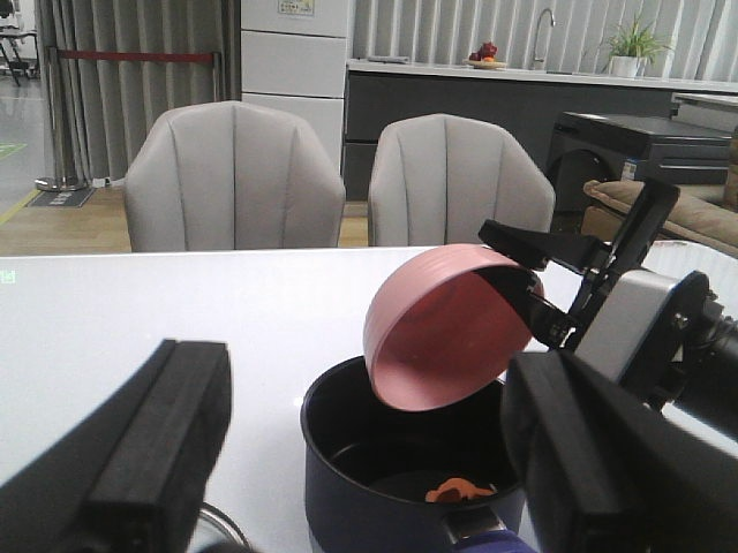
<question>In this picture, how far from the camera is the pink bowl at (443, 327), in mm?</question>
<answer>Depth: 419 mm.</answer>
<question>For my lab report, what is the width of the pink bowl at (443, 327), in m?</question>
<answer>Around 0.125 m across.</answer>
